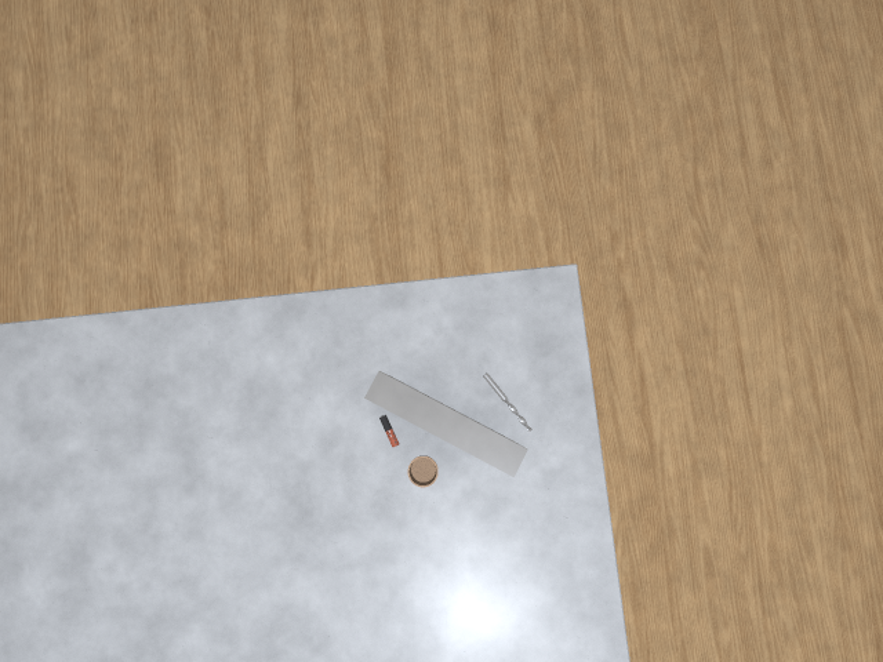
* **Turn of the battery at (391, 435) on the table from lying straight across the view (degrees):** 65
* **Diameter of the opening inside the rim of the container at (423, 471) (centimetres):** 3.6
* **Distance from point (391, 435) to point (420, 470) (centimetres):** 6.1
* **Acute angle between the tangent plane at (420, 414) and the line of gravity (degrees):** 90
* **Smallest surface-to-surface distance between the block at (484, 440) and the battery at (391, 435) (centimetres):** 1.4
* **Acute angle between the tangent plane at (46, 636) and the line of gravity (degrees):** 90
